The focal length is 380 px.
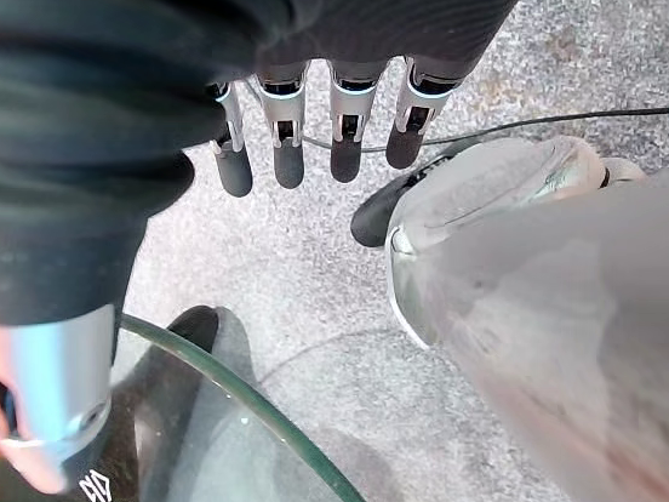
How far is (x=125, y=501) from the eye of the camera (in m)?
0.22

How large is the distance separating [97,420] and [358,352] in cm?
54.7

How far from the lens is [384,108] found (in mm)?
542

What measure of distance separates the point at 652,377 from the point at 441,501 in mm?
606

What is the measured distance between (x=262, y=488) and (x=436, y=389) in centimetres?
40.6

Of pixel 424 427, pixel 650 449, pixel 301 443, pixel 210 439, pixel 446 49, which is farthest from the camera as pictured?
pixel 424 427

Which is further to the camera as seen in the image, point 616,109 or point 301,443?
point 616,109

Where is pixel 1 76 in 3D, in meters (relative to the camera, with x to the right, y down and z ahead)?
(-0.030, -0.016, 0.034)

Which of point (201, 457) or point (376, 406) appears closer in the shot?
point (201, 457)

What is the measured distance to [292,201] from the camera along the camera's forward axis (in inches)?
22.64

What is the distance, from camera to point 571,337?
0.421 ft

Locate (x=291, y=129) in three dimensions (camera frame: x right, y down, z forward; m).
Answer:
(-0.017, -0.047, 0.150)

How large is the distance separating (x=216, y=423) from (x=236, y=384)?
58 millimetres

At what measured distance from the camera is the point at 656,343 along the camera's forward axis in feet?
0.35

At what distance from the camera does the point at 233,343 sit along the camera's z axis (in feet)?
2.08

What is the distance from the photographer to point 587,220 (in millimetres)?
150

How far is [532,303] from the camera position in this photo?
14.5cm

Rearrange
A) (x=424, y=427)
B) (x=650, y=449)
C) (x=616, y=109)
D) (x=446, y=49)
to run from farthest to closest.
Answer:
(x=424, y=427), (x=616, y=109), (x=650, y=449), (x=446, y=49)

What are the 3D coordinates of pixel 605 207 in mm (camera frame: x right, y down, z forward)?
(100, -16, 149)

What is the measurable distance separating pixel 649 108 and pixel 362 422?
56.3 cm

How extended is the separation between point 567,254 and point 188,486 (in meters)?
0.24

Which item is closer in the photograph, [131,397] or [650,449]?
[650,449]

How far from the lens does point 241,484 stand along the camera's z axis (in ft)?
0.72
